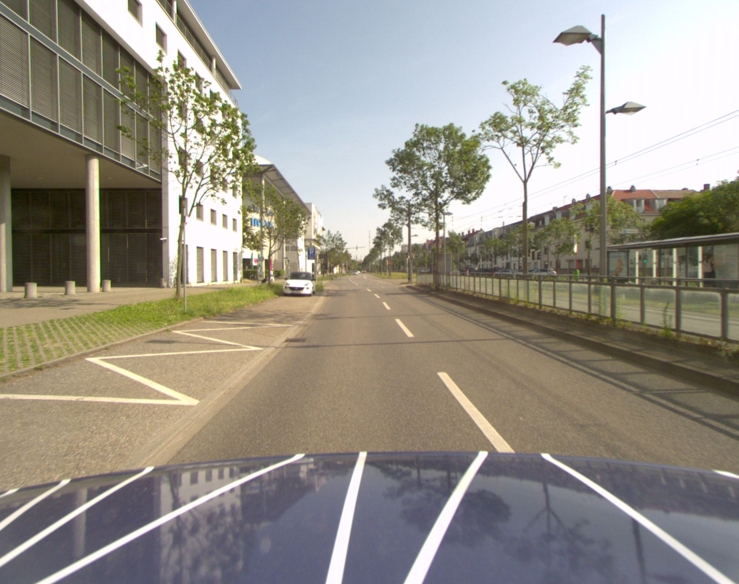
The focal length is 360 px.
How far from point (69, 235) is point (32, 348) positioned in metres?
23.9

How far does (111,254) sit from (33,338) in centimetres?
2118

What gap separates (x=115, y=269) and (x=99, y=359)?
22892 mm

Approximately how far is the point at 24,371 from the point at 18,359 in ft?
2.83

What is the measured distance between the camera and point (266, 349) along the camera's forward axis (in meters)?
8.02

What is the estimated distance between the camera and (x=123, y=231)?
976 inches

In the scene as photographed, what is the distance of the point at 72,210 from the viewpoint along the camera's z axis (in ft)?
80.9

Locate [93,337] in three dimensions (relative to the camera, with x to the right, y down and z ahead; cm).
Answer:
(-616, 100, 790)

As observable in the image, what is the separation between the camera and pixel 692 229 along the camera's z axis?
3664 centimetres

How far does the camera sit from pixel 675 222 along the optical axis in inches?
1525

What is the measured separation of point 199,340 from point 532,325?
27.3 feet

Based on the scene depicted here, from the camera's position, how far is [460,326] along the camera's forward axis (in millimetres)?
10246

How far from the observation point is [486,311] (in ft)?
40.0

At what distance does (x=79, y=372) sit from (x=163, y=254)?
22105 mm

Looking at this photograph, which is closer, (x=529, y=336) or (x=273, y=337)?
(x=529, y=336)

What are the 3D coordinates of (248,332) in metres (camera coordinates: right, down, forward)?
(-3.36, 1.10, 9.86)

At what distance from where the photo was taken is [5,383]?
492cm

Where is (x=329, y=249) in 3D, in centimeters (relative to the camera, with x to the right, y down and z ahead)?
(-715, -763, 6266)

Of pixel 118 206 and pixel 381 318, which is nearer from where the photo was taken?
pixel 381 318

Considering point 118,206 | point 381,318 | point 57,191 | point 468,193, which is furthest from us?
point 118,206

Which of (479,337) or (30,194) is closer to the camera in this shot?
(479,337)

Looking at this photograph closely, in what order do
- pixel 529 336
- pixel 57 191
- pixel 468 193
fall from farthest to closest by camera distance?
pixel 57 191, pixel 468 193, pixel 529 336

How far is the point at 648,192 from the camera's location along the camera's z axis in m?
57.8
